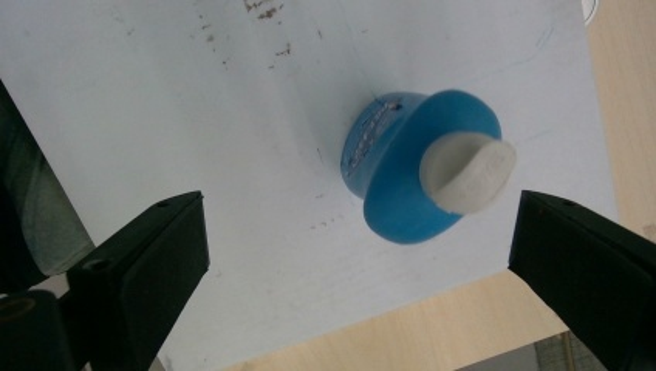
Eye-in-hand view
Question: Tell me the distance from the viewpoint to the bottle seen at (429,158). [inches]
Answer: 5.4 inches.

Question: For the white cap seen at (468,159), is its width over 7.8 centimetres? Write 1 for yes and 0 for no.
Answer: 0

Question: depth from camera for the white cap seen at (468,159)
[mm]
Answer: 123 millimetres.

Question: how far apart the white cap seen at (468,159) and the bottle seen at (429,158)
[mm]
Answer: 17 millimetres.

